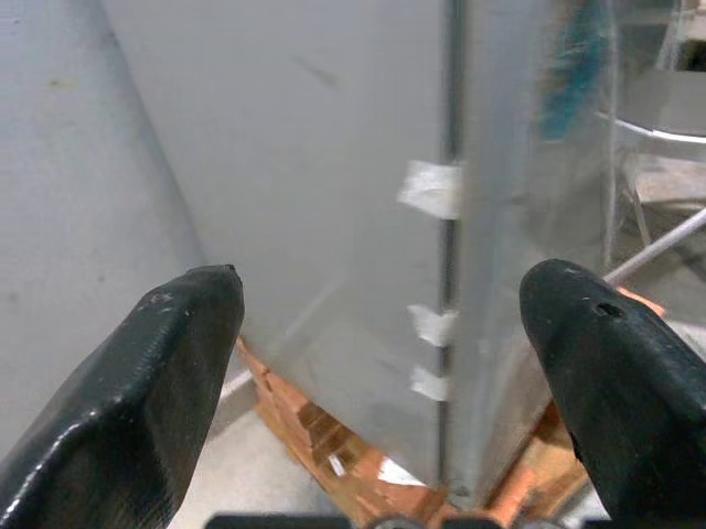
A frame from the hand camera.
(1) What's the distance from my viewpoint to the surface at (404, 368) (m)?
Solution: 0.429 m
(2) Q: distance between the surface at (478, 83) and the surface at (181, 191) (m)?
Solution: 0.487 m
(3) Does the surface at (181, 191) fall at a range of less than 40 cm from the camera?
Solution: no
